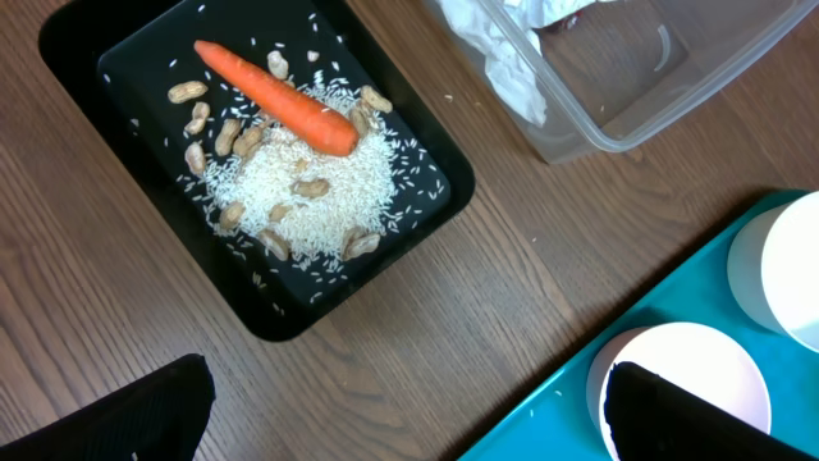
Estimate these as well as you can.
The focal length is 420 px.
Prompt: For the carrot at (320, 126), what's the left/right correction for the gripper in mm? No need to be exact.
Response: 62 mm to the left

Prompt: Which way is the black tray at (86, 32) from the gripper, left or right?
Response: left

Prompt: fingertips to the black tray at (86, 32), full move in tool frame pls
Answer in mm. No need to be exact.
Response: 232 mm to the left; 70 mm up; 256 mm forward

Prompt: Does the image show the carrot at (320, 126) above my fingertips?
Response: yes

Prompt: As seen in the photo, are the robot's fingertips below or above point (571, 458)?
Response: above

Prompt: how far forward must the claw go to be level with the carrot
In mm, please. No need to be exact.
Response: about 219 mm

